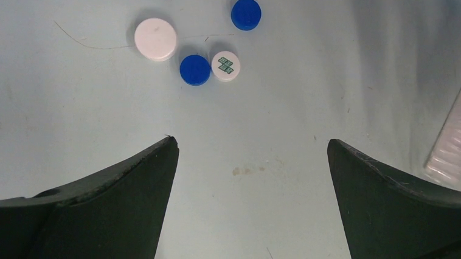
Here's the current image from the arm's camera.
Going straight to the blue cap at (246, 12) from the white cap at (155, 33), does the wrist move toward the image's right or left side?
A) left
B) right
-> B)
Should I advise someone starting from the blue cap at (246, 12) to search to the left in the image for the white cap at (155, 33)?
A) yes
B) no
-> A)
